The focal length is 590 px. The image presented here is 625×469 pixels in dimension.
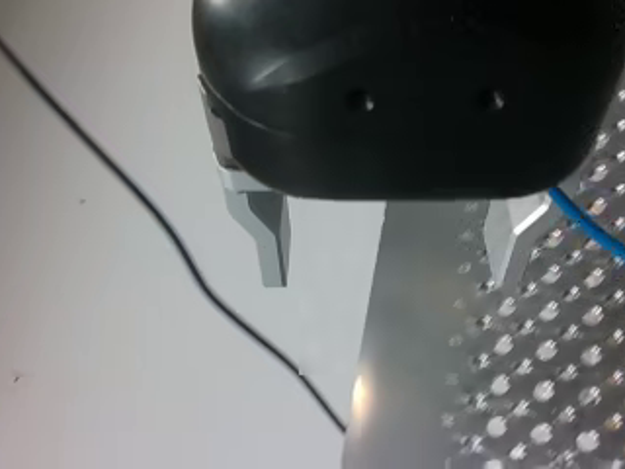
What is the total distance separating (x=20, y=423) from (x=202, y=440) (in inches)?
14.23

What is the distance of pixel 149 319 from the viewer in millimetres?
1109

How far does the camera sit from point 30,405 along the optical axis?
1.111m

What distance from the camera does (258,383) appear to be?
100.1 cm

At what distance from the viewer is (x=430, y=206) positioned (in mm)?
328

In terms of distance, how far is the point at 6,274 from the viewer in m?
1.259

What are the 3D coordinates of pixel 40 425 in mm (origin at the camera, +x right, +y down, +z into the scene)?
(-488, 342, 1087)

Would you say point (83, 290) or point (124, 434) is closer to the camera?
point (124, 434)

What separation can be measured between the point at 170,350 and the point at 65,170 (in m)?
0.518

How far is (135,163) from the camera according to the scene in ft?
3.999

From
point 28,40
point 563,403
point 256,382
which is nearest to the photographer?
point 563,403

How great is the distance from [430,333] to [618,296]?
91mm

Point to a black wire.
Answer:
(174, 235)

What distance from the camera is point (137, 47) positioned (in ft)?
4.462

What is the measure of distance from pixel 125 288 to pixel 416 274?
36.92 inches

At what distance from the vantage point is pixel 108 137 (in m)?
1.275

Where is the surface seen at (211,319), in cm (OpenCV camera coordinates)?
(-18.0, 15.3, 107.1)

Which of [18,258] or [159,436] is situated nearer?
[159,436]
